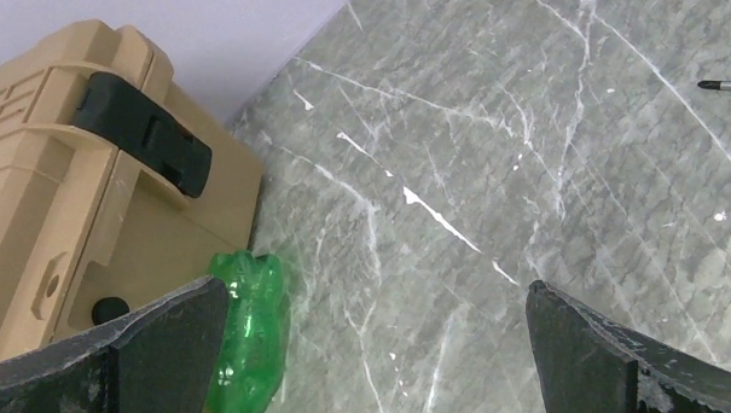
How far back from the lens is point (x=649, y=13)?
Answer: 41.1 centimetres
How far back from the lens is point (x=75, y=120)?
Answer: 36.2 centimetres
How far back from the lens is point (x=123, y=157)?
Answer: 37.2 centimetres
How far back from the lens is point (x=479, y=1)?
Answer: 52.1 centimetres
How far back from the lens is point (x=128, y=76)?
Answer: 39.8 centimetres
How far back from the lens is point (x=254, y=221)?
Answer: 53.4 centimetres
